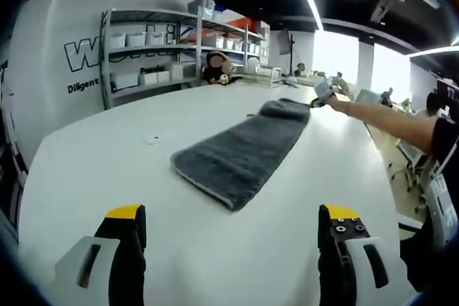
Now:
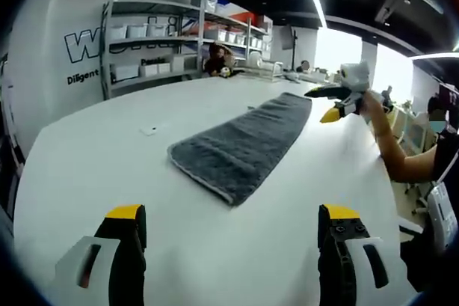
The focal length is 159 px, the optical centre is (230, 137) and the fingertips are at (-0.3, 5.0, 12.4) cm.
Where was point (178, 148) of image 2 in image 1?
[181, 156]
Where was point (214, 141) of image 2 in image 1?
[215, 148]
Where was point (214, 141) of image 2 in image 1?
[214, 149]
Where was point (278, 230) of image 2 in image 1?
[278, 231]
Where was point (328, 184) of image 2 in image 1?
[327, 185]
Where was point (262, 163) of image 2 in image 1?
[261, 169]
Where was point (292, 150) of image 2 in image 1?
[291, 155]
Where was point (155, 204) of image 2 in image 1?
[159, 210]
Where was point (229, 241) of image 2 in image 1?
[230, 243]
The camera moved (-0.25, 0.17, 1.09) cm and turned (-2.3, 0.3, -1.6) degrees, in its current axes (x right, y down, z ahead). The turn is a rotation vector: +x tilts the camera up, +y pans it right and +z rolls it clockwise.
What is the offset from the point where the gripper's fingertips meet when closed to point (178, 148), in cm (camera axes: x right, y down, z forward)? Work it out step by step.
Match in image 1: (181, 156)
Lens distortion: small
With the camera's turn undone = (181, 156) rotated by (2.3, -0.3, 1.6) degrees = (180, 148)
Parallax in x = 180 - 178 = 2 px, too small to triangulate
Depth ≈ 29.2 cm
Right of the camera ≈ -10.1 cm
Down from the camera ≈ 2.1 cm
From the fingertips = (right, down, depth) - fingertips = (-10.1, 2.1, 29.2) - (-0.3, 5.0, 12.4) = (-9.8, -2.9, 16.8) cm
If I closed now, would that point be between the fingertips? no
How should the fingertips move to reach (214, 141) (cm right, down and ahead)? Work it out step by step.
Match in image 1: (215, 148)
Lens distortion: small
With the camera's turn undone = (215, 148) rotated by (2.3, -0.3, 1.6) degrees = (214, 141)
Parallax in x = 214 - 214 = 0 px, too small to triangulate
Depth ≈ 32.9 cm
Right of the camera = (x - centre x) * depth / focal length = (214 - 230) * 32.9 / 159 = -3.3 cm
Down from the camera = (y - centre y) * depth / focal length = (141 - 137) * 32.9 / 159 = 0.8 cm
From the fingertips = (right, down, depth) - fingertips = (-3.3, 0.8, 32.9) - (-0.3, 5.0, 12.4) = (-3.0, -4.2, 20.5) cm
If I closed now, would that point be between the fingertips? no
